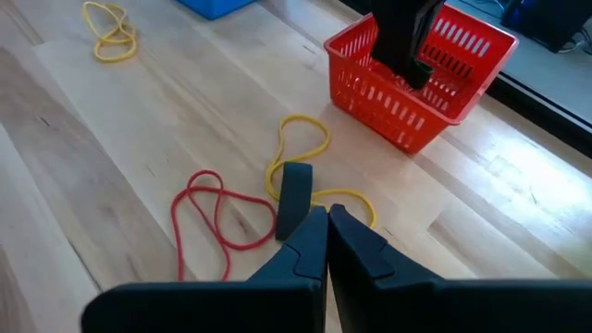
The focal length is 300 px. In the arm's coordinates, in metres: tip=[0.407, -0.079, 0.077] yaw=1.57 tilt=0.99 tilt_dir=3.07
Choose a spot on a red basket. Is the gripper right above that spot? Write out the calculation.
Red basket: pixel (467, 49)
Spot straight below the gripper: (305, 282)
Gap right in the image ≈ 0.158 m
Gap up in the image ≈ 0.214 m
Image right, in the arm's axes = (cos(yaw), sin(yaw)) = (cos(1.57), sin(1.57)) = (0.001, 1.000)
Image up, in the arm's axes = (-sin(yaw), cos(yaw)) = (-1.000, 0.001)
Move = gap right · image right + gap up · image up = 0.158 · (0.001, 1.000) + 0.214 · (-1.000, 0.001) = (-0.214, 0.158) m
Goal = tip + move = (0.407, -0.079) + (-0.214, 0.158) = (0.193, 0.079) m
Distance to move = √((-0.214)² + 0.158²) = 0.266 m
Lined up (within 0.02 m)? 0.266 ≥ 0.02, so no
